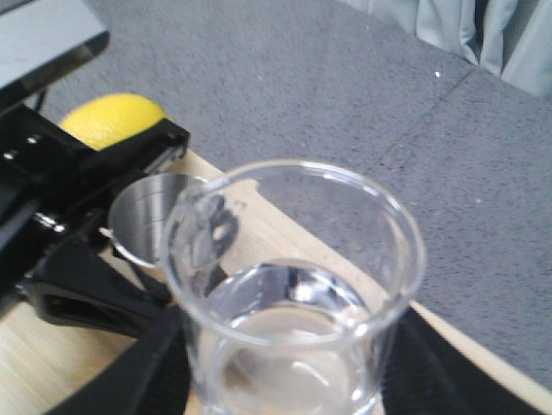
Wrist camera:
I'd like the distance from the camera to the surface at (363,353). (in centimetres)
The estimated depth of the surface at (363,353) from the camera is 12.5cm.

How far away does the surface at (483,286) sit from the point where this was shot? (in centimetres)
The camera is separated from the surface at (483,286) by 37.0cm.

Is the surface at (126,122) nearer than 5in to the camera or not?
Nope.

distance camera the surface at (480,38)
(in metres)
Measured from the camera, the surface at (480,38) is 0.547m away.

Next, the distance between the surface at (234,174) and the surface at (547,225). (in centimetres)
The direct distance between the surface at (234,174) and the surface at (547,225) works out to 37.6cm.

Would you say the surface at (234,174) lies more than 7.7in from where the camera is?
Nope.

